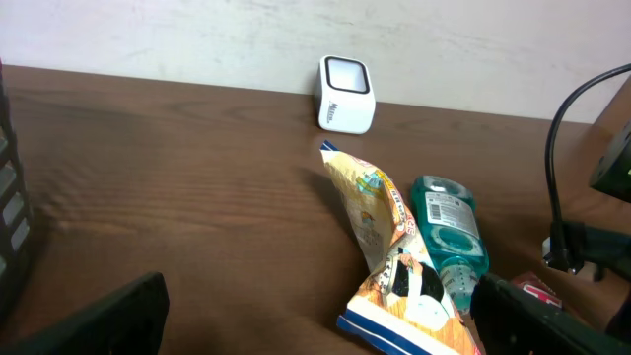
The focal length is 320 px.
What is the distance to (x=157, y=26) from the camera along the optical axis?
495 mm

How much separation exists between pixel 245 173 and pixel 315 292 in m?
0.175

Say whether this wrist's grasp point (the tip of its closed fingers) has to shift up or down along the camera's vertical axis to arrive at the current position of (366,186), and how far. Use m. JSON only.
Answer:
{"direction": "up", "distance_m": 0.026}

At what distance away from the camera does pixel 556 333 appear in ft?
0.200

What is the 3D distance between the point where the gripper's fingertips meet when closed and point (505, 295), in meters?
0.050

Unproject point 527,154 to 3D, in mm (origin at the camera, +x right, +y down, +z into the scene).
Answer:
(412, -47, 622)

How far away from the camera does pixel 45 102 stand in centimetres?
42.1

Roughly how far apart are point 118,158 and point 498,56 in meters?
0.728

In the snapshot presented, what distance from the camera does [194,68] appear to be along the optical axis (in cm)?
54.5

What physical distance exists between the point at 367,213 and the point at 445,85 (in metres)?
0.506

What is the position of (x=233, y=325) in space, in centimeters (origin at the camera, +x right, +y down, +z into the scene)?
(-6.4, 11.1, 23.9)

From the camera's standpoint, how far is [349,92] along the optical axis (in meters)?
0.501

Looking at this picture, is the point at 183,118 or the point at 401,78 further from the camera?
the point at 401,78

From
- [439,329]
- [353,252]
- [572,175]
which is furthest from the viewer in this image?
[572,175]

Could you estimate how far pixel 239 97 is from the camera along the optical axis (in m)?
0.553

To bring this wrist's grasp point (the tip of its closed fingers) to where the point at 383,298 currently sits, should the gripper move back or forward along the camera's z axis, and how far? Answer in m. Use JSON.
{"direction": "forward", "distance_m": 0.110}

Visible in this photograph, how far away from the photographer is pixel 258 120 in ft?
1.642

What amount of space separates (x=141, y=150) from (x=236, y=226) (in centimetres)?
16.6

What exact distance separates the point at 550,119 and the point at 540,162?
0.319 metres

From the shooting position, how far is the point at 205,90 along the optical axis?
546 millimetres

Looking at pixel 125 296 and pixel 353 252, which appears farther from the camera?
pixel 353 252

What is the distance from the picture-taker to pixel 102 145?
0.375m

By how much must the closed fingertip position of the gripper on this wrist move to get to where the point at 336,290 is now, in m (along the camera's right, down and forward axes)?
(0.018, 0.065, 0.188)

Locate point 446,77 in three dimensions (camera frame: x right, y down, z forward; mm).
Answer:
(272, -214, 677)

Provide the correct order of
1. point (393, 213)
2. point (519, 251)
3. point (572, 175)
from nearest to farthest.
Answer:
1. point (393, 213)
2. point (519, 251)
3. point (572, 175)

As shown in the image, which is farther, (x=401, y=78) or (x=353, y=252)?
(x=401, y=78)

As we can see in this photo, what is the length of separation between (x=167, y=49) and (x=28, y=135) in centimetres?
24.0
